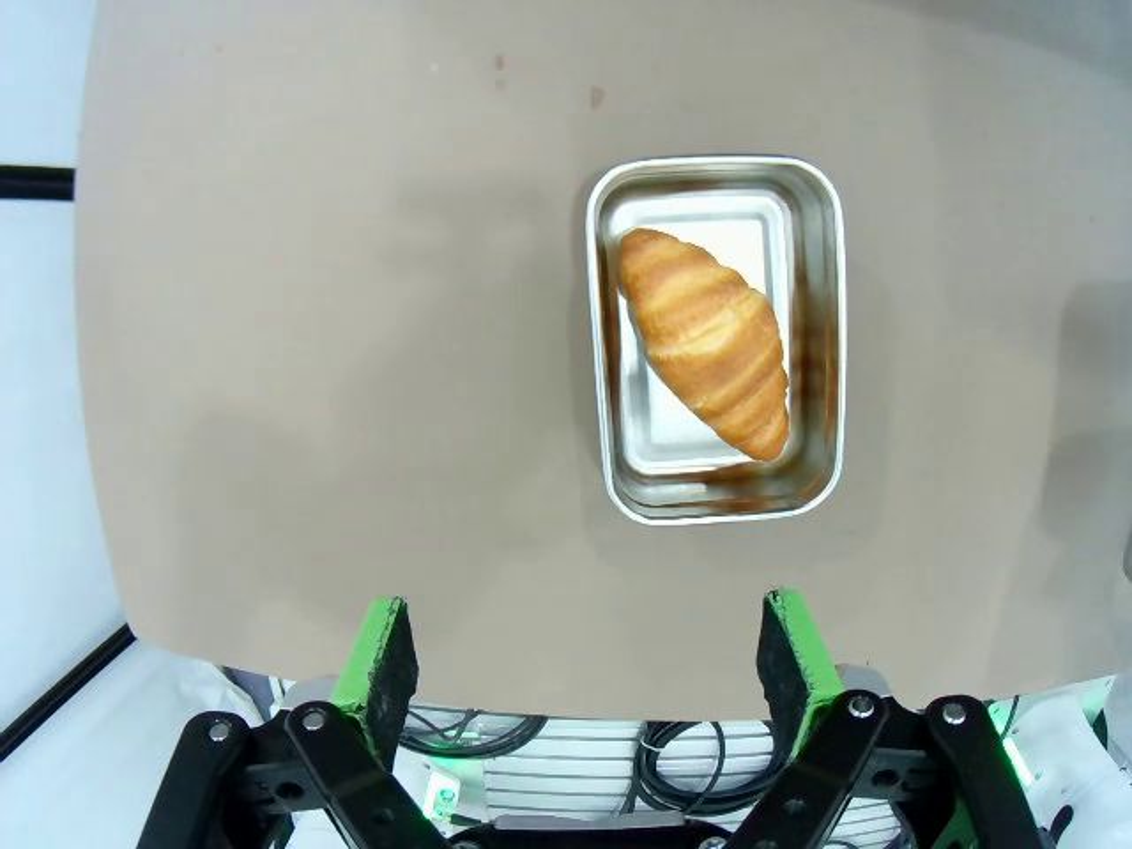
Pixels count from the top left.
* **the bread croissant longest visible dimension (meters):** 0.120
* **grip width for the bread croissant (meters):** 0.065
